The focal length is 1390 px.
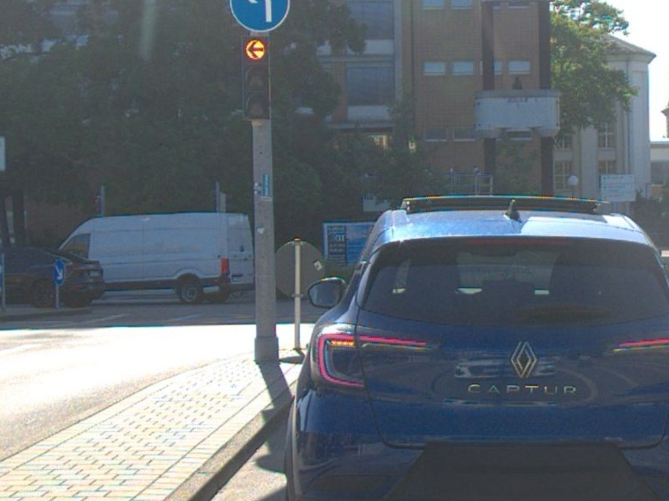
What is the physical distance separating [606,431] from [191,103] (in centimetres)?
4948

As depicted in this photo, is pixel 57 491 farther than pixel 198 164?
No

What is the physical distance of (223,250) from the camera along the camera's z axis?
133ft

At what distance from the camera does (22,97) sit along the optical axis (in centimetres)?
5009

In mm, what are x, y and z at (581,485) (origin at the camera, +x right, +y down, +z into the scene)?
(878, 801, 4925)

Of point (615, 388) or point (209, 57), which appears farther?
point (209, 57)

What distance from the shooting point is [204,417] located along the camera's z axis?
10.2 metres

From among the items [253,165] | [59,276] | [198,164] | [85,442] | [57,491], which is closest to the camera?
[57,491]

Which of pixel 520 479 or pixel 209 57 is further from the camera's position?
pixel 209 57

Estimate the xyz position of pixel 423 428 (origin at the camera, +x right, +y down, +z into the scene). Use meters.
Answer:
(0.32, 0.60, 4.98)

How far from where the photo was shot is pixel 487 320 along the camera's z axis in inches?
196

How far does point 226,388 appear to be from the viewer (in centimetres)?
1186

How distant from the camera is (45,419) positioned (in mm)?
11356

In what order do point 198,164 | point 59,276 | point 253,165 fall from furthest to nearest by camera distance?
point 253,165 > point 198,164 > point 59,276

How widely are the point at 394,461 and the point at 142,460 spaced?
3759mm

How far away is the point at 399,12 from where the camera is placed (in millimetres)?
79695

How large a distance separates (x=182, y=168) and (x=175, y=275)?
11217mm

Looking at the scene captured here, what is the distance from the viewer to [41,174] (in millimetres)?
52521

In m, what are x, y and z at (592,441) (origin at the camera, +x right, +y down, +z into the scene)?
(0.92, 0.65, 4.92)

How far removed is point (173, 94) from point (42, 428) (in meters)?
44.4

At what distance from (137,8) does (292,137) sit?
725 cm

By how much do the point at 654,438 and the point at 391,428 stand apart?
3.09ft

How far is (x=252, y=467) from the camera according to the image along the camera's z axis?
874 centimetres
